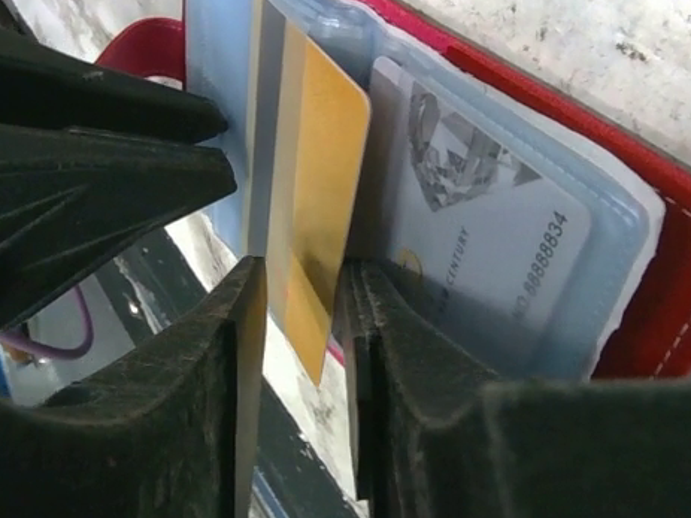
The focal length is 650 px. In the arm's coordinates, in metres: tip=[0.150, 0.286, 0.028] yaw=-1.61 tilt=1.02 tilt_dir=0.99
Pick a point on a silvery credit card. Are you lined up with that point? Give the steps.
Silvery credit card: at (464, 214)
Going straight down, the gripper lands at: (319, 262)
Gap right in the image ≈ 0.038 m
Gap up in the image ≈ 0.027 m
Image right, in the arm's axes = (cos(yaw), sin(yaw)) = (cos(-1.61), sin(-1.61)) = (-0.039, -0.999)
Image up, in the arm's axes = (-sin(yaw), cos(yaw)) = (0.999, -0.039)
Move = gap right · image right + gap up · image up = 0.038 · (-0.039, -0.999) + 0.027 · (0.999, -0.039) = (0.025, -0.039) m
New position = tip + move = (0.150, 0.286) + (0.025, -0.039) = (0.175, 0.247) m
Length of the move = √(0.025² + (-0.039)²) = 0.046 m
Lined up (within 0.02 m)? 0.046 ≥ 0.02, so no
